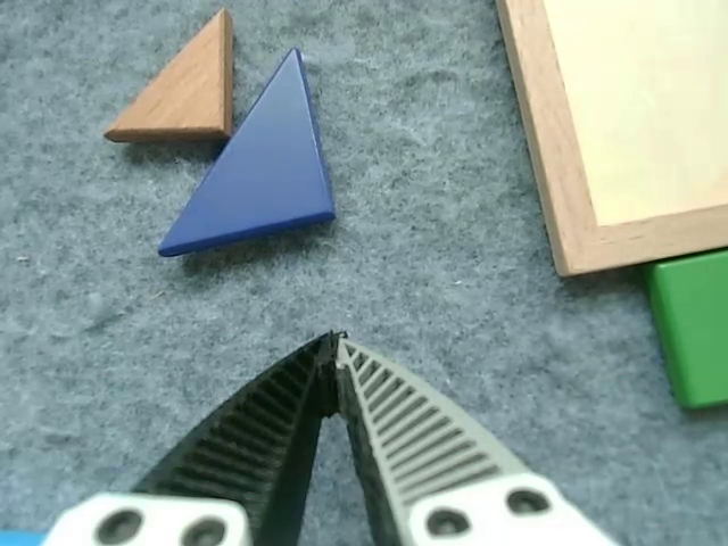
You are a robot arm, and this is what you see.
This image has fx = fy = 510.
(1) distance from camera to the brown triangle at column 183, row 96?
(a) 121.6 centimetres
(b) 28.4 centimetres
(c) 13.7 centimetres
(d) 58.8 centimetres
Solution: c
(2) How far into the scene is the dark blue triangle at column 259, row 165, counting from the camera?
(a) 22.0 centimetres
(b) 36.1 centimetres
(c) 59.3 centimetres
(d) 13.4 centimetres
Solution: d
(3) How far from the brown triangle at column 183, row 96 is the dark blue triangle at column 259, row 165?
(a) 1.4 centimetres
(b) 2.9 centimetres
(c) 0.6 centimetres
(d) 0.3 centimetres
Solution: b
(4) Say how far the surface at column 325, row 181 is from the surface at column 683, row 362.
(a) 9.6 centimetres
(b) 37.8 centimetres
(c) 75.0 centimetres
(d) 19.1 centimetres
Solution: a
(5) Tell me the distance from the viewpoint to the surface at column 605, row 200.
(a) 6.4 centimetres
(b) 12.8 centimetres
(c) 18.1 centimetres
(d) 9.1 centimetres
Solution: b
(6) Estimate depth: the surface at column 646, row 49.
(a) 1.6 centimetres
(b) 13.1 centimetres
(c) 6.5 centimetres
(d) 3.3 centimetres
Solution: b
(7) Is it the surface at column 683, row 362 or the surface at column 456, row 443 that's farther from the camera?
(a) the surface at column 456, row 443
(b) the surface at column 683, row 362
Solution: b
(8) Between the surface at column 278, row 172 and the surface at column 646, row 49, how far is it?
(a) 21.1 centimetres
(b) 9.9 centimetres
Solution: b
